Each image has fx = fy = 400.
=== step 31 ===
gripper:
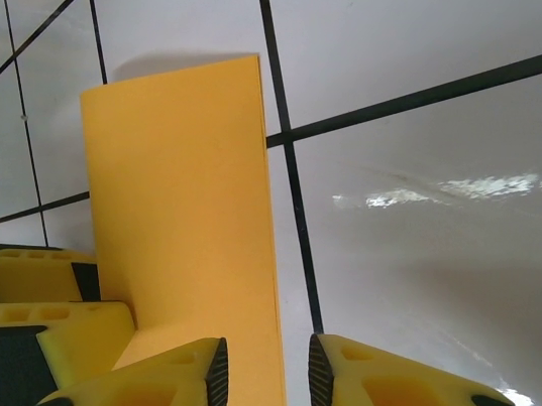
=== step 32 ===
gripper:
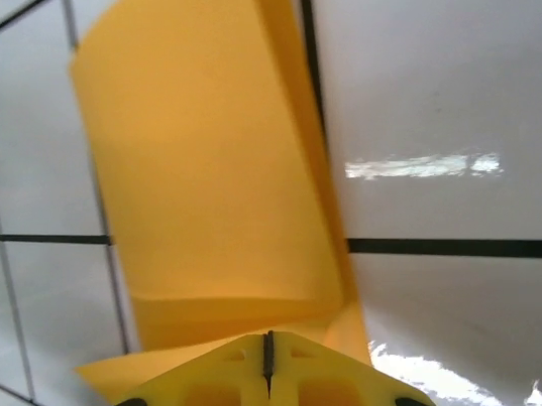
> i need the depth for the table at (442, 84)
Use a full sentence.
The distance from the camera to the table at (442, 84) comes out to 87mm.
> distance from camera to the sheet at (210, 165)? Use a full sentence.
From where the picture was taken, the sheet at (210, 165) is about 125mm away.
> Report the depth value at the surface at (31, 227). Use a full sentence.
The estimated depth of the surface at (31, 227) from the camera is 193mm.
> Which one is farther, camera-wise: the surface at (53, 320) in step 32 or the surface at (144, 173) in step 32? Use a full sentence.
In terms of distance to the camera, between the surface at (53, 320) in step 32 and the surface at (144, 173) in step 32 the larger belongs to the surface at (53, 320) in step 32.
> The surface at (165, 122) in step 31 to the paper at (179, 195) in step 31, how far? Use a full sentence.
The surface at (165, 122) in step 31 and the paper at (179, 195) in step 31 sit about 29mm from each other.
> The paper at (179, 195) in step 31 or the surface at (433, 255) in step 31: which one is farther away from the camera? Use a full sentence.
Between the paper at (179, 195) in step 31 and the surface at (433, 255) in step 31, the object deeper in the scene is the paper at (179, 195) in step 31.
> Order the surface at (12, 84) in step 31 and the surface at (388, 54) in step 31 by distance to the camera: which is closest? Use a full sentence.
Between the surface at (12, 84) in step 31 and the surface at (388, 54) in step 31, the one closer to the camera is the surface at (388, 54) in step 31.
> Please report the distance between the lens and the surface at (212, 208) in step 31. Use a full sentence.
Looking through the camera, the surface at (212, 208) in step 31 is about 147mm away.
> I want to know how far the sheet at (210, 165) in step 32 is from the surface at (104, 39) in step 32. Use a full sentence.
Between the sheet at (210, 165) in step 32 and the surface at (104, 39) in step 32, the distance is 65mm.
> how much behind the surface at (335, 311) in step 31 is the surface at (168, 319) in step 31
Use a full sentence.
The offset in depth of the surface at (168, 319) in step 31 relative to the surface at (335, 311) in step 31 is 37mm.
